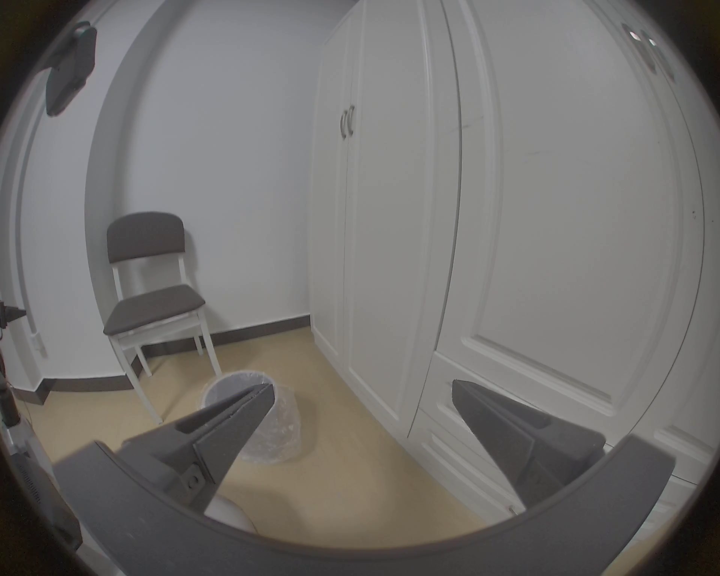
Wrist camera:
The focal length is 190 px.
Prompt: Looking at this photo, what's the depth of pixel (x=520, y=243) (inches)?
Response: It's 9.0 in away.

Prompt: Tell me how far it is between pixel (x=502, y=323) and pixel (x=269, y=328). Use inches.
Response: Approximately 49.6 in.

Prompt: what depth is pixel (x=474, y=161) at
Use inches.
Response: I'd estimate 10.1 in.

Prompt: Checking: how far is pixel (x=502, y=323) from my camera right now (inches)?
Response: I'd say 10.5 in.

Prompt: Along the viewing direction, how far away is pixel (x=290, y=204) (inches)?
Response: Looks like 41.5 in.

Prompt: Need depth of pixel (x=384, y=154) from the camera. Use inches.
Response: Around 16.9 in.

